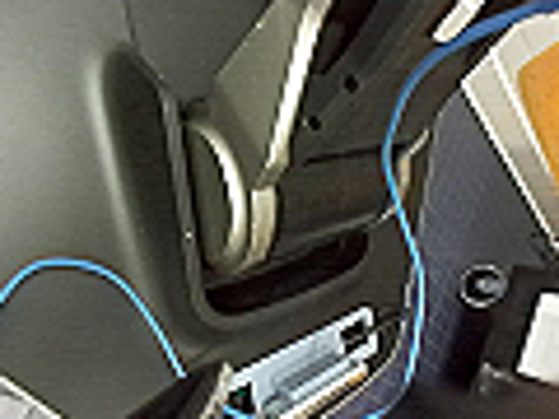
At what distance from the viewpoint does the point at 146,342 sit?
308 mm

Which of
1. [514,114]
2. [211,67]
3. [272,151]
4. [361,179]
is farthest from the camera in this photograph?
[514,114]

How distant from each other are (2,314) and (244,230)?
15.8cm

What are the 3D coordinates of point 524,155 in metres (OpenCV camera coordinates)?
(0.808, -0.177, 1.391)

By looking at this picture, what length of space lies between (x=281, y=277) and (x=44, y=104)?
24.5 centimetres

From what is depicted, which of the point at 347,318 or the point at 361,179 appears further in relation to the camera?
the point at 347,318

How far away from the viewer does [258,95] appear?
251 mm

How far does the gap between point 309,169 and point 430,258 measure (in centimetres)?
100.8

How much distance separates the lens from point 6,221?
25.8cm

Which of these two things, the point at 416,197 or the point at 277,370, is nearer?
the point at 277,370

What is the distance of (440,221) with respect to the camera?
1.213 meters

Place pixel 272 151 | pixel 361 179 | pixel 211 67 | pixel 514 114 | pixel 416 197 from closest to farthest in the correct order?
1. pixel 272 151
2. pixel 361 179
3. pixel 211 67
4. pixel 416 197
5. pixel 514 114

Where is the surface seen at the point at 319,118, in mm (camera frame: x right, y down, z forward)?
(23, -53, 248)

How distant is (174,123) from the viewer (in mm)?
287

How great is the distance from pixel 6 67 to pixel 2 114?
0.100ft

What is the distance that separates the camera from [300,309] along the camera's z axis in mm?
397

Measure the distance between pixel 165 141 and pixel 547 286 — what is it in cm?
114.4

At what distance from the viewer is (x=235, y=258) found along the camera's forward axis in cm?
28.3

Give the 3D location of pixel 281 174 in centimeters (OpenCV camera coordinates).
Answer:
(0.1, -2.2, 26.9)

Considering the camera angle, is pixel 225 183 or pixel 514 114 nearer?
pixel 225 183

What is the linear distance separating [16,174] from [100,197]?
0.053 metres

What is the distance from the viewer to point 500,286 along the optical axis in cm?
123.3

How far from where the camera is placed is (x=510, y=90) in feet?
3.885
